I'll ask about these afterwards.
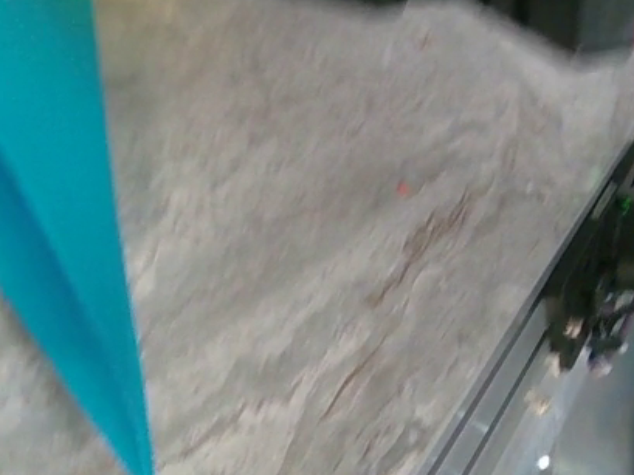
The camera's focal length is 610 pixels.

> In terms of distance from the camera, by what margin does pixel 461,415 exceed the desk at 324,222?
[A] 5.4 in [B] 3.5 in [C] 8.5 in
[B] 3.5 in
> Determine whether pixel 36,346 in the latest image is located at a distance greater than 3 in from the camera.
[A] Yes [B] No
[A] Yes
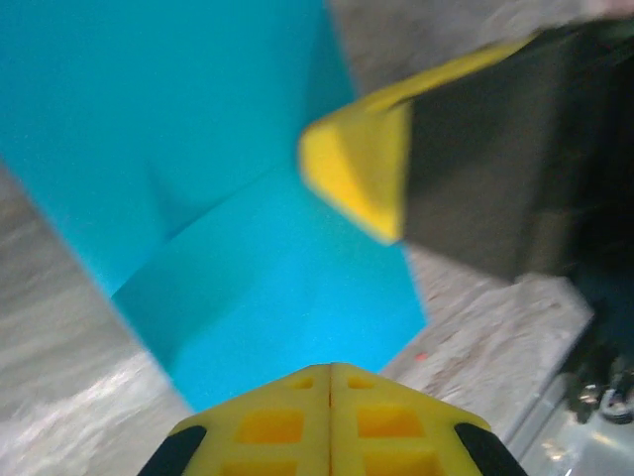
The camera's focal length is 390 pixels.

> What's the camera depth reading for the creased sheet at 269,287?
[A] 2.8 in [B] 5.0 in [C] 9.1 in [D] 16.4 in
[B] 5.0 in
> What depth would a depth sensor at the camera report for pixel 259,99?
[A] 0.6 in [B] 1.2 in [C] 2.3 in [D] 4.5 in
[D] 4.5 in
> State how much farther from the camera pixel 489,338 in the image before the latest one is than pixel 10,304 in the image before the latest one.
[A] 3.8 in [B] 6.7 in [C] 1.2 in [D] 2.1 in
[B] 6.7 in
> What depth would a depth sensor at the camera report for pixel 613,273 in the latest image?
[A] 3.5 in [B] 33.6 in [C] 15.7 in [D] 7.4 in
[A] 3.5 in
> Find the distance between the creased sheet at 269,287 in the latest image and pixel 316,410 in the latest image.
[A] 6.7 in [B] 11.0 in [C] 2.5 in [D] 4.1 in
[C] 2.5 in
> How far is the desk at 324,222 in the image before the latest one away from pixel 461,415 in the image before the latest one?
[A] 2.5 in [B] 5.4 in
[B] 5.4 in
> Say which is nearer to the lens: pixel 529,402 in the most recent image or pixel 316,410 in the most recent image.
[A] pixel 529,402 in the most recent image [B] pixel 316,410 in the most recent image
[B] pixel 316,410 in the most recent image
